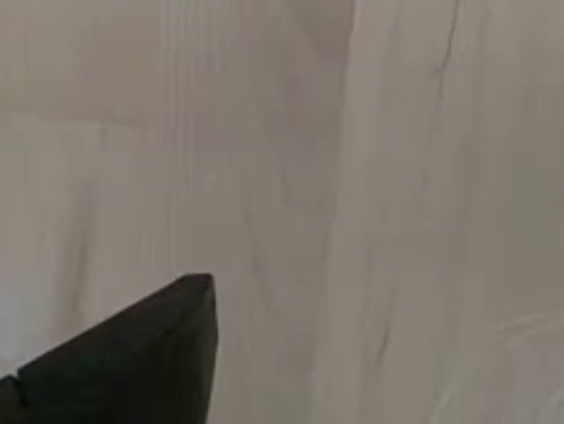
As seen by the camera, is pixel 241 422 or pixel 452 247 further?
pixel 241 422

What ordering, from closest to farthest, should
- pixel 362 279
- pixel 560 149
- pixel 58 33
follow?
pixel 560 149
pixel 362 279
pixel 58 33

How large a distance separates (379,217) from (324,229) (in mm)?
13

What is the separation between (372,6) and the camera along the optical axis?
0.537 feet

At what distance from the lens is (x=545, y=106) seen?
152 millimetres

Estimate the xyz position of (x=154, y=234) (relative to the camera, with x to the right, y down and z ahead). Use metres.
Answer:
(-0.029, 0.005, 0.193)

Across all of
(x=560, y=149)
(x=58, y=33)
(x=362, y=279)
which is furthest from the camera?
(x=58, y=33)

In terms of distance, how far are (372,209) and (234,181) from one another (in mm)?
33

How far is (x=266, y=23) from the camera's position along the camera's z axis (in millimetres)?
174

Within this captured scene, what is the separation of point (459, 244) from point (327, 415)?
0.049m

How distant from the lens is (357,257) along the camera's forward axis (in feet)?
0.565

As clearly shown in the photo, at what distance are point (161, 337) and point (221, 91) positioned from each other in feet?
0.336

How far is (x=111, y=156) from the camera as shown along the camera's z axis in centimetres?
19.5

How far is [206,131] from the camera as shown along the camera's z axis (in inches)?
7.22

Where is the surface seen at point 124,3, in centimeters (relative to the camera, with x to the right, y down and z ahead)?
(-3.6, -4.8, 18.8)

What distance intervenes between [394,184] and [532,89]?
3.4 centimetres

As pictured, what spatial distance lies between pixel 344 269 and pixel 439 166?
31mm

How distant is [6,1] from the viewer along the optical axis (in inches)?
7.97

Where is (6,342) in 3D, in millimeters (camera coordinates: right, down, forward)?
(-70, 33, 216)

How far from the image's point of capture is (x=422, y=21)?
16.0 cm

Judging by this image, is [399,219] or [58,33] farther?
[58,33]

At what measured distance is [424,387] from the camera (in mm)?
170

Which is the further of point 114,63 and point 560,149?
point 114,63
